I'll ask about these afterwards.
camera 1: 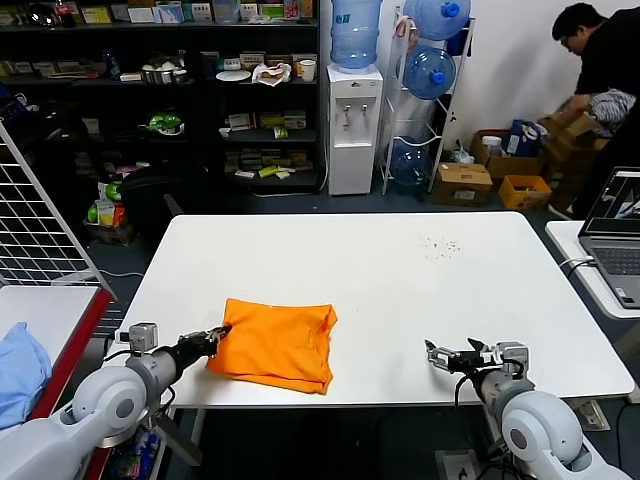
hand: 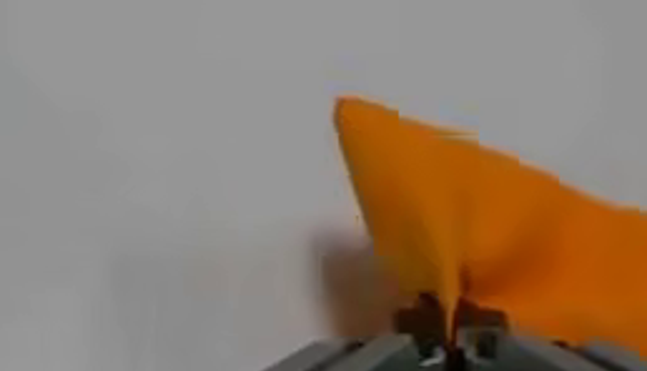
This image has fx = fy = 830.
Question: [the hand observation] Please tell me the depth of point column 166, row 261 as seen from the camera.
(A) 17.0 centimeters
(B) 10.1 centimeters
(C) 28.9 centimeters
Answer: C

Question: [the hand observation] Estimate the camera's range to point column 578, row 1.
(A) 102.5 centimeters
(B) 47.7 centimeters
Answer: B

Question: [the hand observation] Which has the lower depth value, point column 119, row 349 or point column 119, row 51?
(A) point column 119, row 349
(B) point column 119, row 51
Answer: A

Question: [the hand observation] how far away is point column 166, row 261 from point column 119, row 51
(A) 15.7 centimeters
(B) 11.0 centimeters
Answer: B

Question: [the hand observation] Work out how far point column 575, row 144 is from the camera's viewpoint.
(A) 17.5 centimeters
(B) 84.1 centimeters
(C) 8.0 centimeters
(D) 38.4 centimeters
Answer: D

